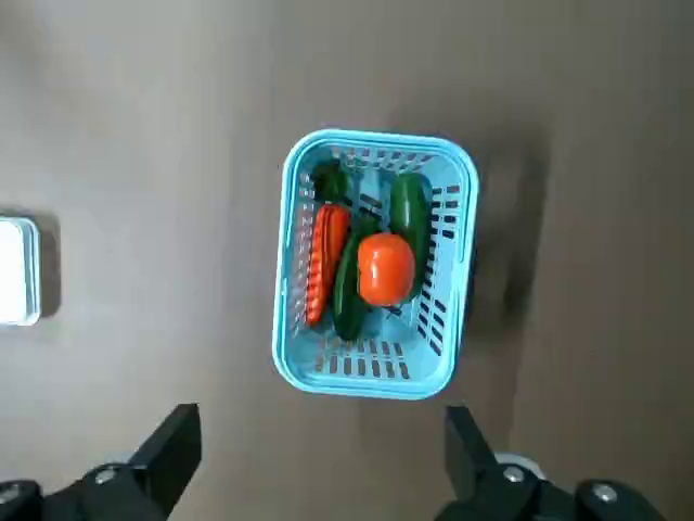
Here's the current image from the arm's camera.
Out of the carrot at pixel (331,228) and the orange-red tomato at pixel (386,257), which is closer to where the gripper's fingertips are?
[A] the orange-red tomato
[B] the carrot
A
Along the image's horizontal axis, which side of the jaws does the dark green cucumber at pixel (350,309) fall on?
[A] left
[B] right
B
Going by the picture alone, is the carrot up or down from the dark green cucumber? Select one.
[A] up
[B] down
A
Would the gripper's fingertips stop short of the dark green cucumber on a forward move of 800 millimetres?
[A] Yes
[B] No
B
